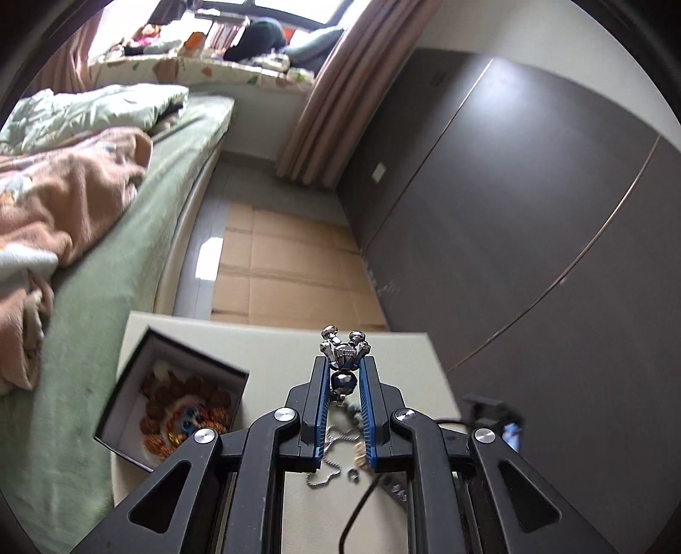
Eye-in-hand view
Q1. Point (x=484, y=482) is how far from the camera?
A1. around 4.5 centimeters

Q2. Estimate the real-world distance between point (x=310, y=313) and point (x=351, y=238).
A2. around 61.6 centimeters

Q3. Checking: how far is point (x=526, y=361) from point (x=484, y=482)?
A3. around 66.8 centimeters

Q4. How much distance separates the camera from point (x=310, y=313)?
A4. around 94.7 centimeters

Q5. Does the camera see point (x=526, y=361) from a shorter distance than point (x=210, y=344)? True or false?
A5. false

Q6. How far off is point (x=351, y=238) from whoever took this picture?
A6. around 140.7 centimeters

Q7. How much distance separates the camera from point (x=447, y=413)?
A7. around 33.4 centimeters

